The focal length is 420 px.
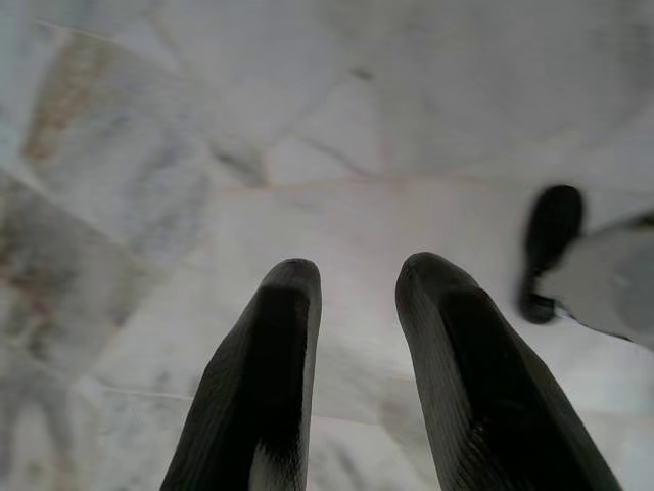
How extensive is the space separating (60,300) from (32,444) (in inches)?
13.00

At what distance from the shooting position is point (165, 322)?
2.594ft

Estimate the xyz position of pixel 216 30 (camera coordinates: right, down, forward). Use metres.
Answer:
(-0.204, -0.382, 0.743)

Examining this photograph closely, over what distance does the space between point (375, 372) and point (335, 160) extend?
0.34m

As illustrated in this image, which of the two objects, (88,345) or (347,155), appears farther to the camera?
(88,345)

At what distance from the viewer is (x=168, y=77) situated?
75.7 cm

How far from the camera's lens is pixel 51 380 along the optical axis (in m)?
0.86

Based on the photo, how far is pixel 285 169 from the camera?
2.228ft

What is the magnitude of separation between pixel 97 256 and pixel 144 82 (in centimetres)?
34.4

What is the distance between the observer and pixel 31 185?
83.0 centimetres

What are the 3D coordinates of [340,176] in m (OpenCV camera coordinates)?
(0.016, -0.106, 0.657)

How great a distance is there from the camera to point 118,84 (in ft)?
2.55

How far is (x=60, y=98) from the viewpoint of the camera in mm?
801

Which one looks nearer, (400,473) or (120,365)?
(400,473)

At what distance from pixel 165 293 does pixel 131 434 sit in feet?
1.00

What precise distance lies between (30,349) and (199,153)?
0.56m

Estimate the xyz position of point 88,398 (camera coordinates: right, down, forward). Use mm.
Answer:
(-493, 314, 845)

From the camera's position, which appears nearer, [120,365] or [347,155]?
[347,155]

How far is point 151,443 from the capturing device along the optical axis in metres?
0.82

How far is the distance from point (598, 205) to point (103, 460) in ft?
3.31

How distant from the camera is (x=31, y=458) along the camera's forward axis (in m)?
0.89
